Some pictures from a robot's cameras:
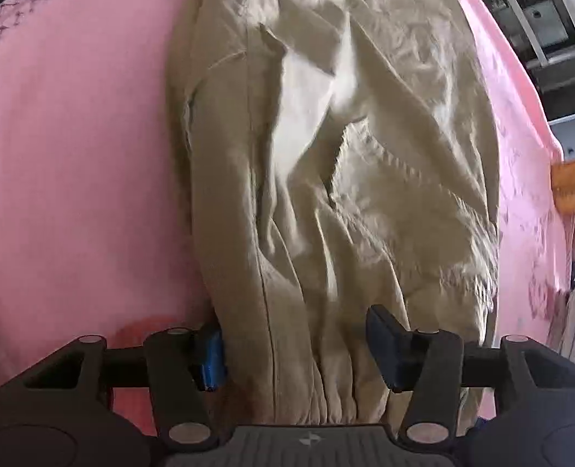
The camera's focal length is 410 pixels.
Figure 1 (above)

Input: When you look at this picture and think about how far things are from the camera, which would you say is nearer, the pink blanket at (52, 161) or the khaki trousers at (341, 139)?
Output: the pink blanket
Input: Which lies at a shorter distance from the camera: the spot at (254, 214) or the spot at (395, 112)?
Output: the spot at (254, 214)
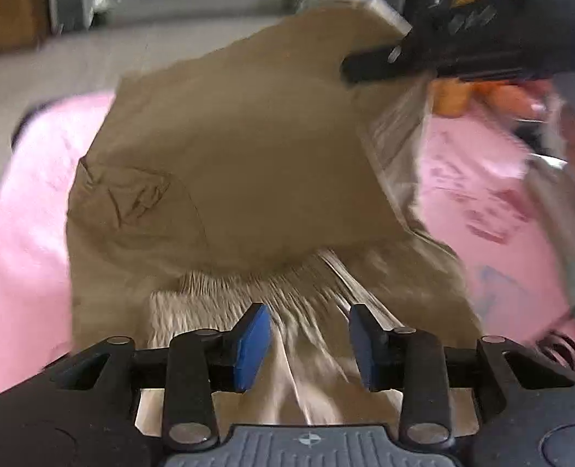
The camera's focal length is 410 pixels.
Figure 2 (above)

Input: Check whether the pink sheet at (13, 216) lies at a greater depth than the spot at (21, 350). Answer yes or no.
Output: yes
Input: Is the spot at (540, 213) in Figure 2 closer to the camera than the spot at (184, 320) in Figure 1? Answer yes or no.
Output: no
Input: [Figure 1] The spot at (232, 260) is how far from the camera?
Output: 5.2 inches
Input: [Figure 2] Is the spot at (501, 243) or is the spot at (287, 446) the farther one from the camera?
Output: the spot at (501, 243)
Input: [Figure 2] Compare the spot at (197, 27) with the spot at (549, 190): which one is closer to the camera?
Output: the spot at (549, 190)
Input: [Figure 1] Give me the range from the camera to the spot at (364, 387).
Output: 5.7 inches
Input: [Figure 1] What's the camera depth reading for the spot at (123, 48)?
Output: 5.8 inches
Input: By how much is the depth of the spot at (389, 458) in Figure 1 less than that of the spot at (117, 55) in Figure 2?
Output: 61.1 inches
